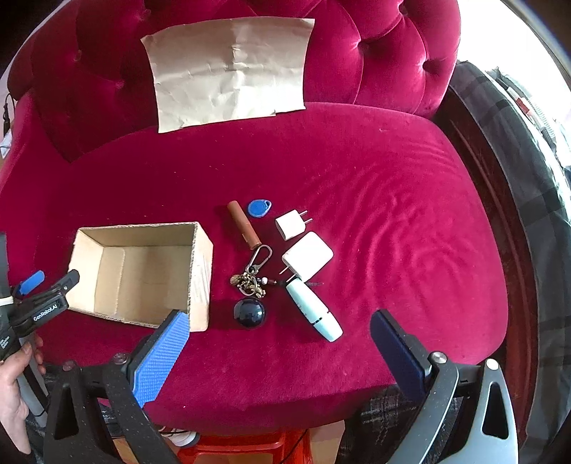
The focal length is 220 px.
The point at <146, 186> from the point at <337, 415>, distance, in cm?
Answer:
46.6
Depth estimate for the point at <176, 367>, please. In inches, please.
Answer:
9.1
